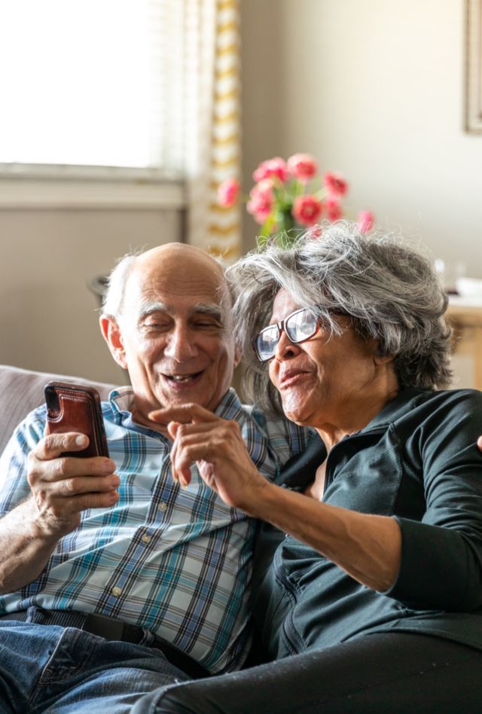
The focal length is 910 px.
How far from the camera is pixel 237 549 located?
1.58 metres

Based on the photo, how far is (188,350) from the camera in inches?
67.6

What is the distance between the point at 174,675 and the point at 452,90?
10.00 ft

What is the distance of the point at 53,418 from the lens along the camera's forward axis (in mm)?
1375

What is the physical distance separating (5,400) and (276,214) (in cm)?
173

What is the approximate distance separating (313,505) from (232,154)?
10.1 ft

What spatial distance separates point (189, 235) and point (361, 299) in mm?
2586

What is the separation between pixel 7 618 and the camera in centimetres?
153

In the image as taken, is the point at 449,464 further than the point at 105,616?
No

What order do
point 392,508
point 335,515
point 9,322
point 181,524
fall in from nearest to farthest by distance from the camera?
point 335,515 < point 392,508 < point 181,524 < point 9,322

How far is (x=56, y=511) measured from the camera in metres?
1.36

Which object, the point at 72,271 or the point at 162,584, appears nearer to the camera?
the point at 162,584

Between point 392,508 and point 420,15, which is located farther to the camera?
point 420,15

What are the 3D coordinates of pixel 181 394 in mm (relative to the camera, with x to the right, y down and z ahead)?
(-114, 71, 1734)

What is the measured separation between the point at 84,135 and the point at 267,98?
44.9 inches

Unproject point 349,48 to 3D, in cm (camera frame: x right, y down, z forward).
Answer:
(48, -137, 405)

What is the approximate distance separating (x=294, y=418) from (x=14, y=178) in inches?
80.9

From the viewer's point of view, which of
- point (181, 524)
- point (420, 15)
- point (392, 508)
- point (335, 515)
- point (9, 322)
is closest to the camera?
point (335, 515)

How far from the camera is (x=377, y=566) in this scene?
110 centimetres

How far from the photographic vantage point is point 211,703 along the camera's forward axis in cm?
102

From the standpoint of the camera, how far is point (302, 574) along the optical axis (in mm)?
1412

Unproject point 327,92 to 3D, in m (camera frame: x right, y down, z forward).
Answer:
(0.40, -1.21, 4.15)

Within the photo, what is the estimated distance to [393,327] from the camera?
1.45 m
